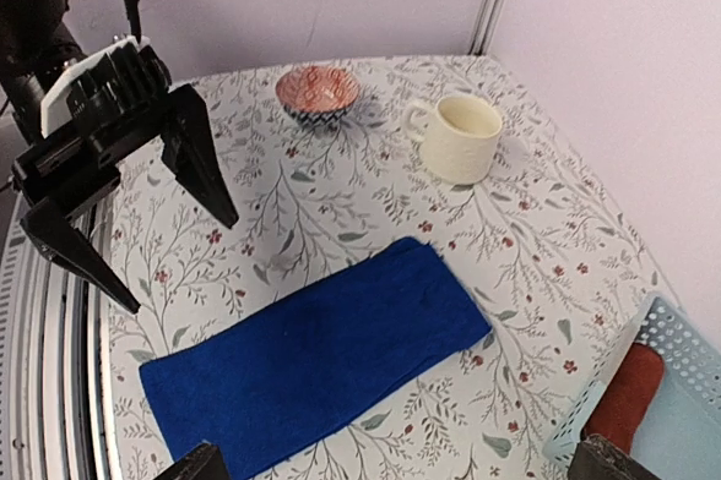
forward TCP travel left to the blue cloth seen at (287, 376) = 22.2 cm
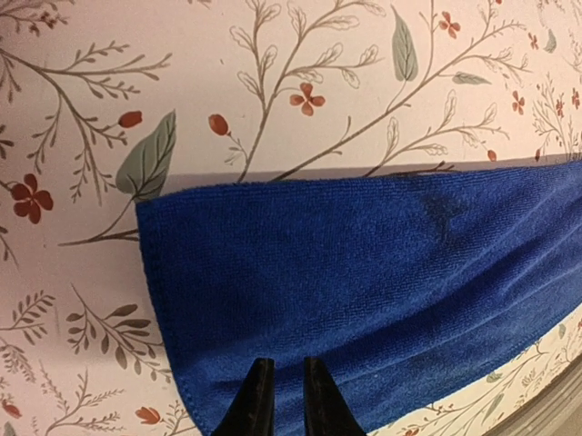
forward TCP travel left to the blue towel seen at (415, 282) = 4.0 cm
